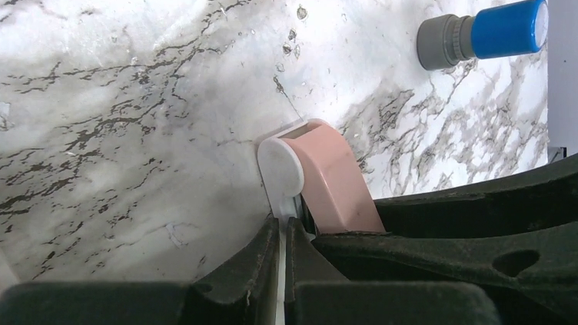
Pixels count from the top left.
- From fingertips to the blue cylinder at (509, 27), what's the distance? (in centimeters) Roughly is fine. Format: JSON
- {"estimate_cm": 16}
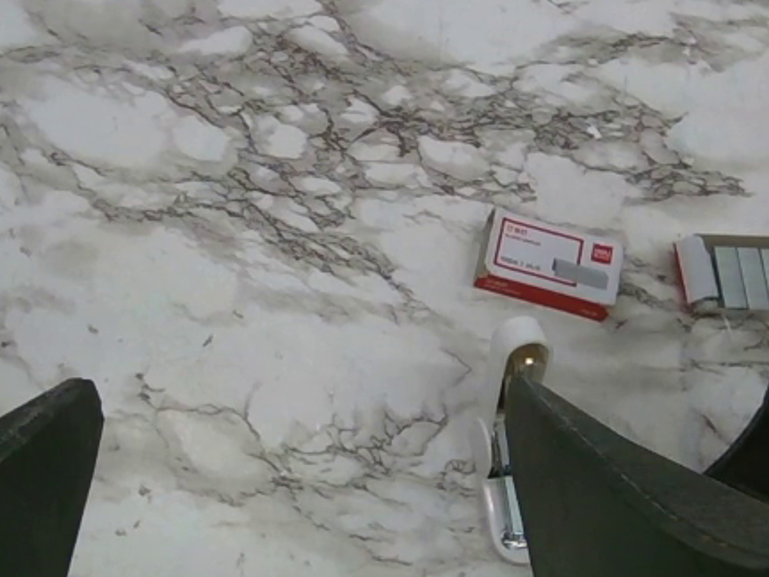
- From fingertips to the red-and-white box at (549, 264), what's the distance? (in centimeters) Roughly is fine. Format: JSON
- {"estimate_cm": 26}
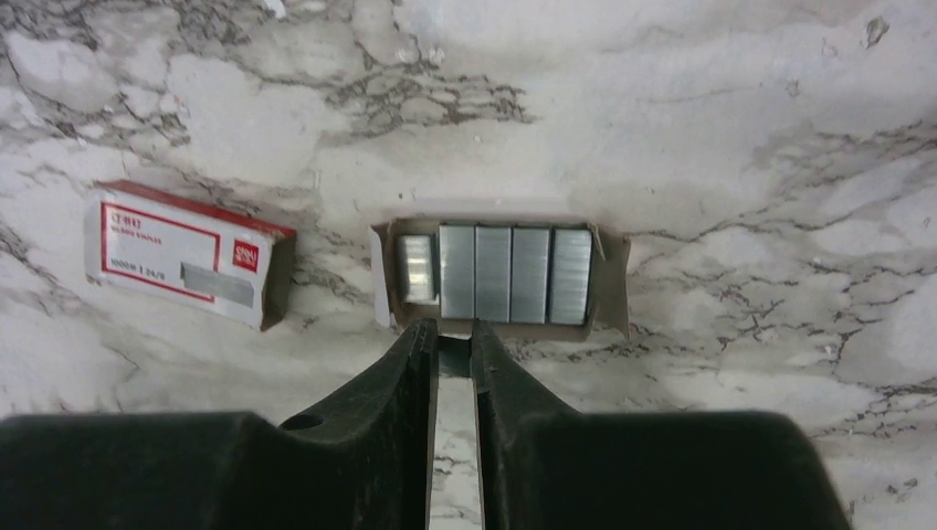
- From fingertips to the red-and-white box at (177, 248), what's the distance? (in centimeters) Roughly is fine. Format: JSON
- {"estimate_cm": 10}
